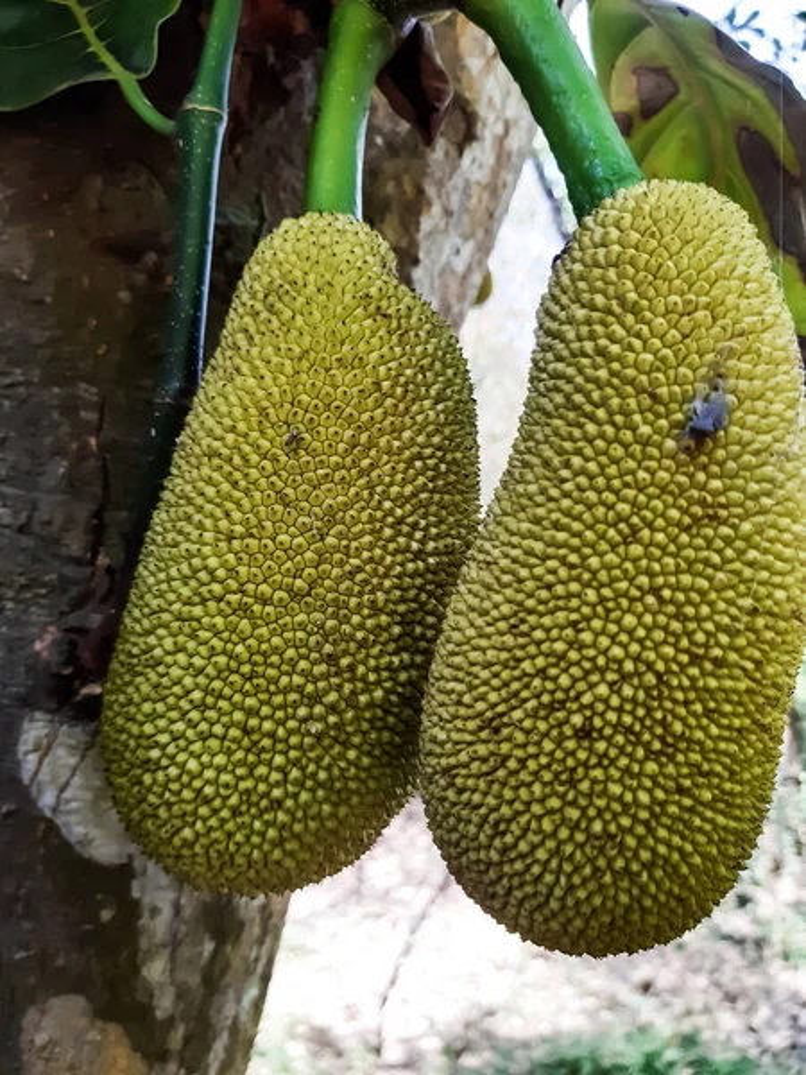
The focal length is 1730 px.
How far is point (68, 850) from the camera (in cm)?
79.1
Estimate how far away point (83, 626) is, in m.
0.806
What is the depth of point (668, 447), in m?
0.694
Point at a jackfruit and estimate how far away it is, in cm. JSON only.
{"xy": [296, 574], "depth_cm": 73.2}
